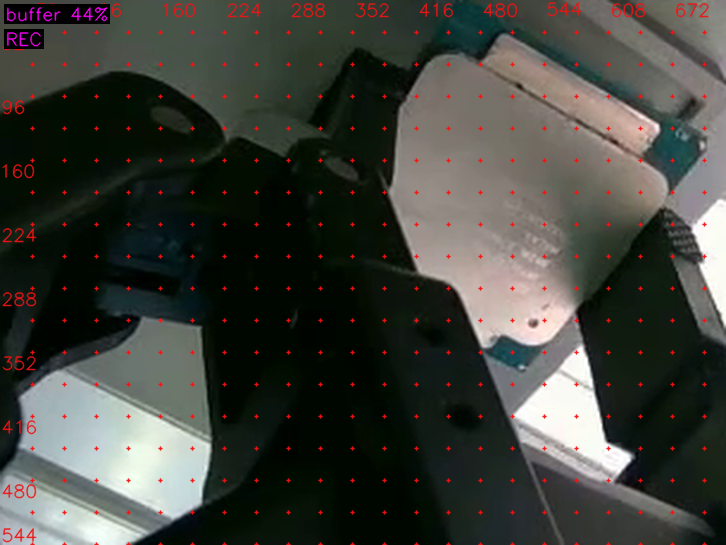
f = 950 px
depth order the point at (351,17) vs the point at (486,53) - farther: the point at (351,17)
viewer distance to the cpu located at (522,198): 0.143 m
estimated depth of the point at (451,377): 0.085 m
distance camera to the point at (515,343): 0.160 m
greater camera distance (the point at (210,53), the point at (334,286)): the point at (210,53)
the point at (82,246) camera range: 0.103 m
